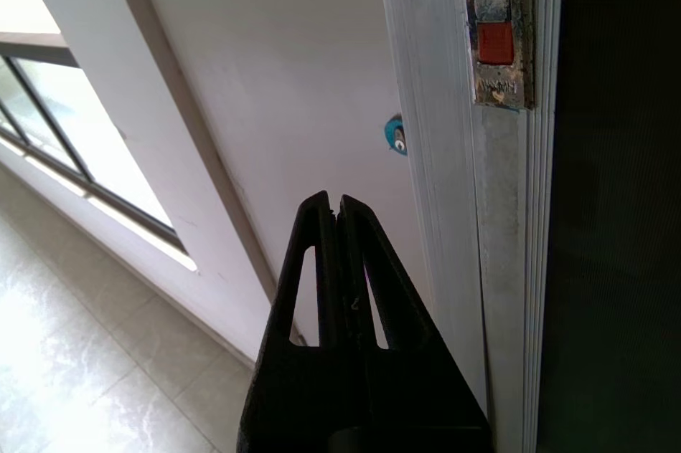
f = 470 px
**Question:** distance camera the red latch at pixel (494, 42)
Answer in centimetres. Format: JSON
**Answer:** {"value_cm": 17.5}

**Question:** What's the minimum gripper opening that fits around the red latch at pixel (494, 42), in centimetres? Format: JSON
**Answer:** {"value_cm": 1.3}

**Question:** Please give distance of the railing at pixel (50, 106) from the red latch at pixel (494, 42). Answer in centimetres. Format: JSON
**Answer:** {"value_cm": 207.4}

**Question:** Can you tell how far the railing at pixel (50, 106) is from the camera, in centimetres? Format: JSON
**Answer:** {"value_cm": 189.6}

